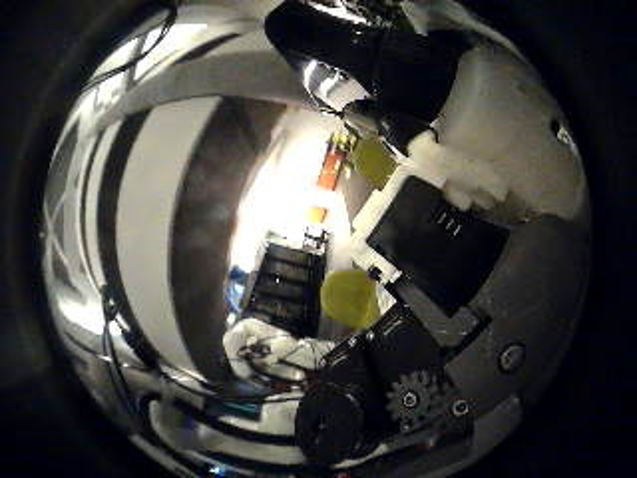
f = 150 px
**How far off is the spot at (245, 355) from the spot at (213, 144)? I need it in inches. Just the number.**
81.3

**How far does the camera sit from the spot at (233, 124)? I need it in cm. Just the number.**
156.6

